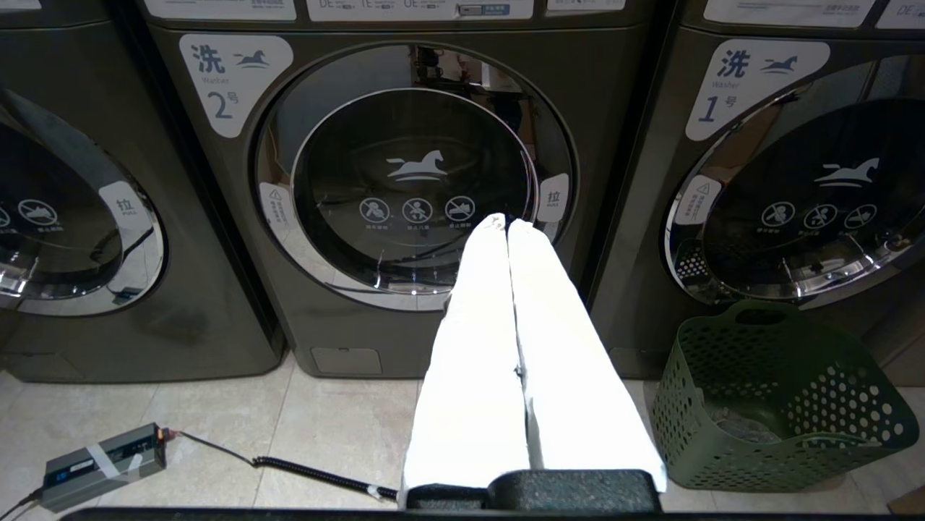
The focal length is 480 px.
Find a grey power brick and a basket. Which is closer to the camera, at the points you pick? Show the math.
Grey power brick: at (101, 467), depth ≈ 100.6 cm
Basket: at (780, 405), depth ≈ 111.9 cm
Compare the depths: 100.6 < 111.9
Closer to the camera: grey power brick
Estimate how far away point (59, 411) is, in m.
1.148
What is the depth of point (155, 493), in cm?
102.2
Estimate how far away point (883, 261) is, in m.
0.891
